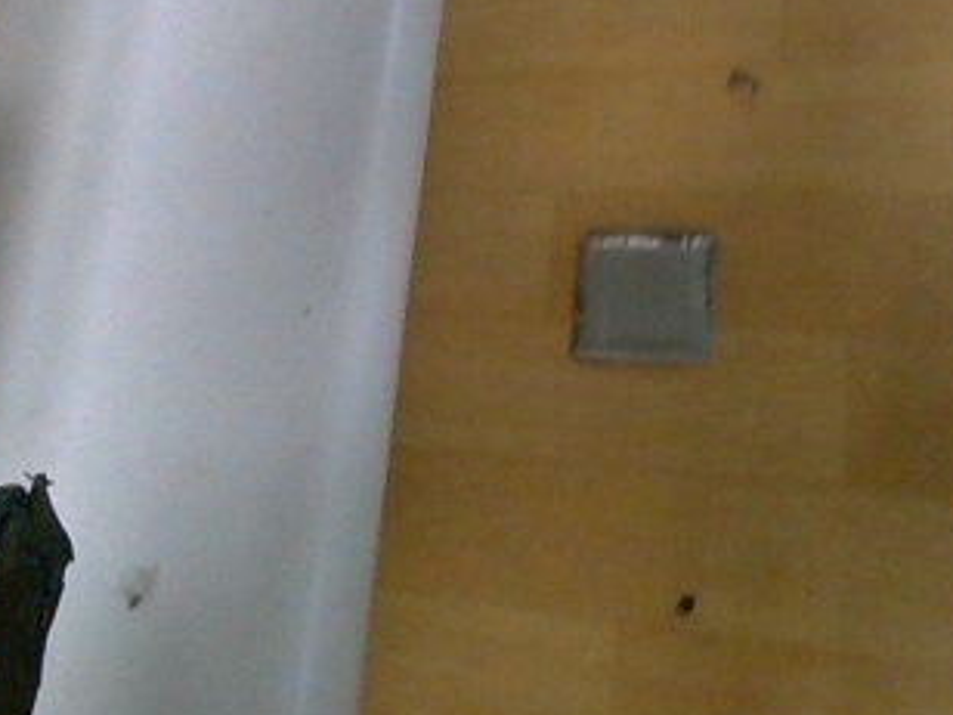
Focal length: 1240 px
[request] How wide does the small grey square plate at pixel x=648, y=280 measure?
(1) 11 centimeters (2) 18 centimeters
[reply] (1)
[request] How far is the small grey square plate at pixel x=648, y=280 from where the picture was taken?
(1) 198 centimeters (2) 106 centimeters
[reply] (2)
